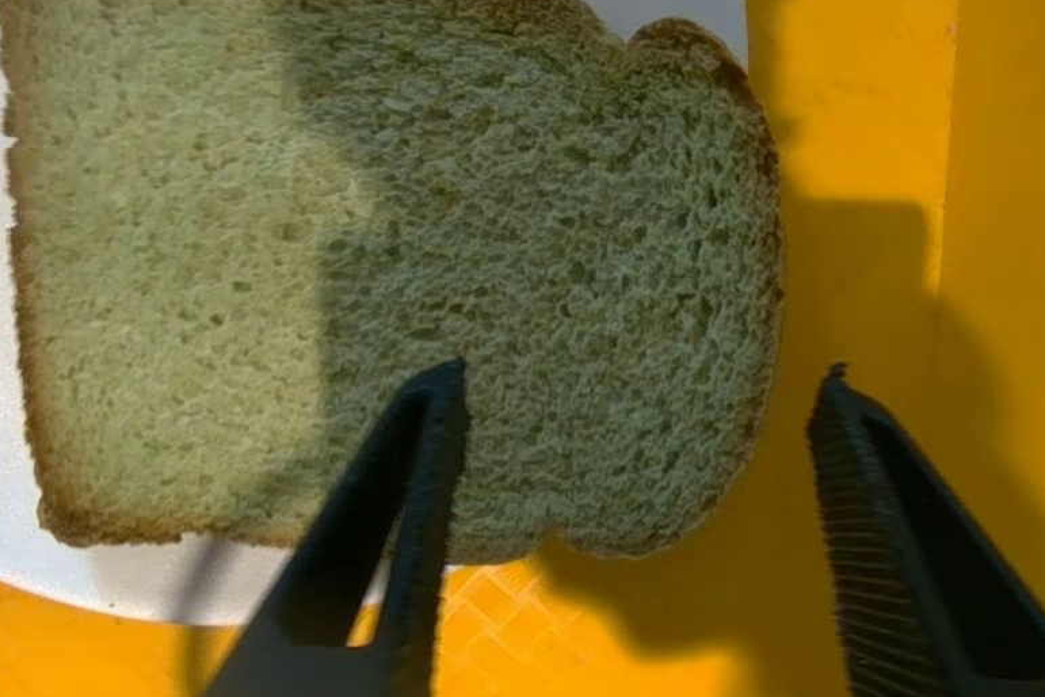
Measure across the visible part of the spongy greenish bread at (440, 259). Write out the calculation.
Real span ≈ 13.3 cm
Edges: (11, 259), (781, 259)
Span in the image = 781 − 11 = 770 px
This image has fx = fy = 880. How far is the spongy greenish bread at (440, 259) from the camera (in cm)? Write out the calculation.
Distance from the camera = focal length × real span ÷ span in the image = 880 × 13.3 ÷ 770 = 15.2 cm
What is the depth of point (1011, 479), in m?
0.176
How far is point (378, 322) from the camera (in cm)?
15.1
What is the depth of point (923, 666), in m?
0.078
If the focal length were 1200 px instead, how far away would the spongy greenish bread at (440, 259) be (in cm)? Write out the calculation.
Distance from the camera = focal length × real span ÷ span in the image = 1200 × 13.3 ÷ 770 = 20.7 cm
